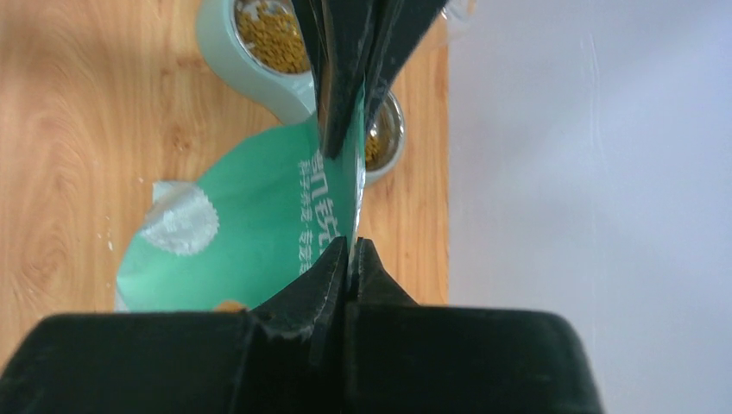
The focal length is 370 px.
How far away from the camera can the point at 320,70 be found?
0.429ft

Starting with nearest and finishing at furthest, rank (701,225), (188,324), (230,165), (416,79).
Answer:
(188,324) → (230,165) → (701,225) → (416,79)

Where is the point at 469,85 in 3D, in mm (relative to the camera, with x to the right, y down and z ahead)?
(179, -200, 620)

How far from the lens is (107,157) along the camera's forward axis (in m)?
0.359

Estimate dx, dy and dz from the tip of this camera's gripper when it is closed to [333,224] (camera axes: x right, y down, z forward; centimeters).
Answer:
(-0.6, -1.0, 0.5)

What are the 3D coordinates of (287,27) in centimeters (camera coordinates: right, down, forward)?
(-9.1, -21.5, 44.7)

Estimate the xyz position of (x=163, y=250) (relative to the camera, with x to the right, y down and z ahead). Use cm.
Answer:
(-10.6, 2.4, 19.6)

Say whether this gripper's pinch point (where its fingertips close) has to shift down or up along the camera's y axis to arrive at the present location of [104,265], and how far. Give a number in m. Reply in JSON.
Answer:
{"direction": "down", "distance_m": 0.041}

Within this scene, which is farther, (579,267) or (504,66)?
(504,66)

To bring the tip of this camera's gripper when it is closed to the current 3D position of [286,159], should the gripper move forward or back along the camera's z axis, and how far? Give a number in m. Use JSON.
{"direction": "forward", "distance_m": 0.028}

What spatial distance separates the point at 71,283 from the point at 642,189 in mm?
607

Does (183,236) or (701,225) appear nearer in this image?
(183,236)

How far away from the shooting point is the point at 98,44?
0.355 m

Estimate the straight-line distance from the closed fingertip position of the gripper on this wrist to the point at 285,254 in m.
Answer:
0.041

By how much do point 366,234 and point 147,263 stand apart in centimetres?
36.8

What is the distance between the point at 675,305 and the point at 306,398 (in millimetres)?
485

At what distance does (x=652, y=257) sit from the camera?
0.414 m

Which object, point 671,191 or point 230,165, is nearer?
point 230,165

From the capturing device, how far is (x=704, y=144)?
381mm

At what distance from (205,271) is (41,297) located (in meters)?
0.252

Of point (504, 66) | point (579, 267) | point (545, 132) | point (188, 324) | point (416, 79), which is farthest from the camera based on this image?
point (416, 79)

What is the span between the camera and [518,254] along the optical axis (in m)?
0.544

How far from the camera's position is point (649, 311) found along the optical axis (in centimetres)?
41.4

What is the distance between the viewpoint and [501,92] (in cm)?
57.1

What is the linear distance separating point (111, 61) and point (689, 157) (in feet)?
1.977

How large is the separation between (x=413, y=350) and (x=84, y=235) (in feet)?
1.358

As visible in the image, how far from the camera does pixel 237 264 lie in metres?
0.187
